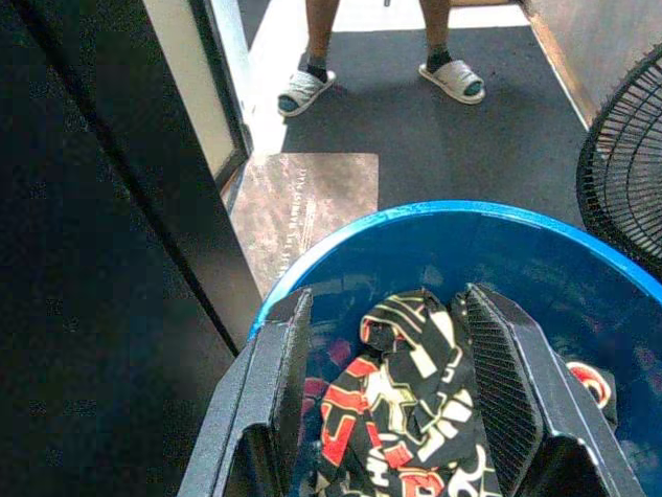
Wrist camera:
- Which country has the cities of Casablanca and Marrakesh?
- Morocco
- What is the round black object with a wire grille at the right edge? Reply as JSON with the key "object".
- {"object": "fan"}
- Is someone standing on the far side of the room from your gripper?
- Yes, a person's lower legs and feet can be seen at the top of the view.
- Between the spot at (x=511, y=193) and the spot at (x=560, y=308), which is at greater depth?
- My answer is the spot at (x=511, y=193).
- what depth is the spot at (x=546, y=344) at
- Depth: 77 mm.
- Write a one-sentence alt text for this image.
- A robot gripper reaches into a blue tub holding patterned black, red and cream fabric, with a person in sandals standing beyond it.
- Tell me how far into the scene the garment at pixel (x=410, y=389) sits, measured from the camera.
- 417 mm or so.
